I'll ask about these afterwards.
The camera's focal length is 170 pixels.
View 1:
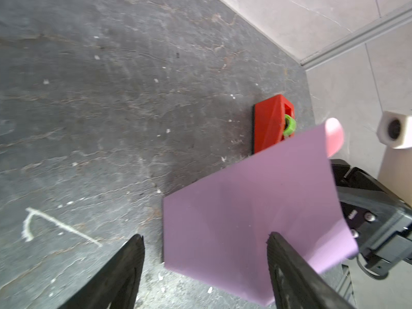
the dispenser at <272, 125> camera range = 0.339 m
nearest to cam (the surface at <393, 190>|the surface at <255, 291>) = the surface at <255, 291>
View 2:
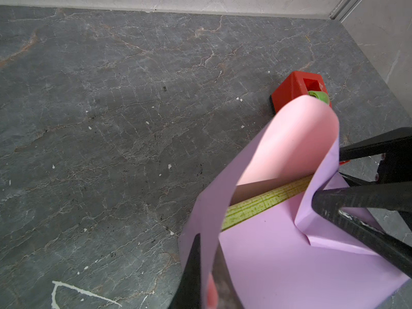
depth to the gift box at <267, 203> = 0.121 m
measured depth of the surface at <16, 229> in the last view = 0.178 m
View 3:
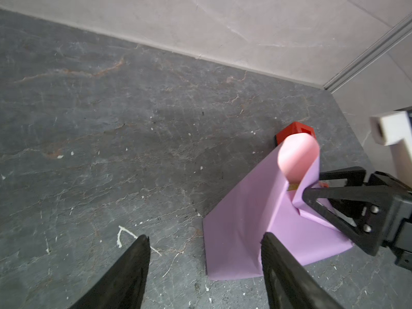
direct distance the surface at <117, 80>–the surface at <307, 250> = 0.387 m
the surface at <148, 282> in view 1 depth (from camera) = 0.202 m
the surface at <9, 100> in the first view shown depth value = 0.148 m
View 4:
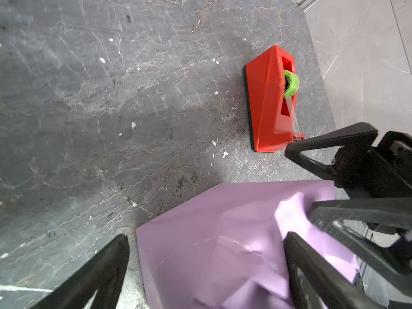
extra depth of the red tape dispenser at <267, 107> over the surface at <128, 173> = 0.093 m
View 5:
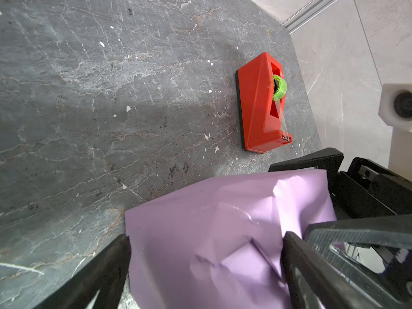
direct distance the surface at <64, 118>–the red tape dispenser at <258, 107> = 0.256 m
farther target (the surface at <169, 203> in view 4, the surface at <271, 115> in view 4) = the surface at <271, 115> in view 4
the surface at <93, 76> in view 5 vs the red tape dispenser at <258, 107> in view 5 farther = the red tape dispenser at <258, 107> in view 5
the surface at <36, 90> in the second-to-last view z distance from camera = 0.144 m
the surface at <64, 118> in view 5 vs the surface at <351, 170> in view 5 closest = the surface at <64, 118> in view 5
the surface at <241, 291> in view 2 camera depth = 0.094 m
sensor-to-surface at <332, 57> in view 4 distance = 0.562 m
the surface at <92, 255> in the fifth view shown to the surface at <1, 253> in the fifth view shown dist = 0.054 m
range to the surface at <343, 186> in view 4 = 0.190 m
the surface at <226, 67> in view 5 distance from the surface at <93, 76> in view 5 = 0.225 m
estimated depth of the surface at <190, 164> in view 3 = 0.320 m
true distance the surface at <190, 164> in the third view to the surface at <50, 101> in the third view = 0.243 m
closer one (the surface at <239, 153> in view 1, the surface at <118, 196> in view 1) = the surface at <118, 196> in view 1
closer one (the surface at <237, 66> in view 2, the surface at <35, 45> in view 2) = the surface at <35, 45> in view 2
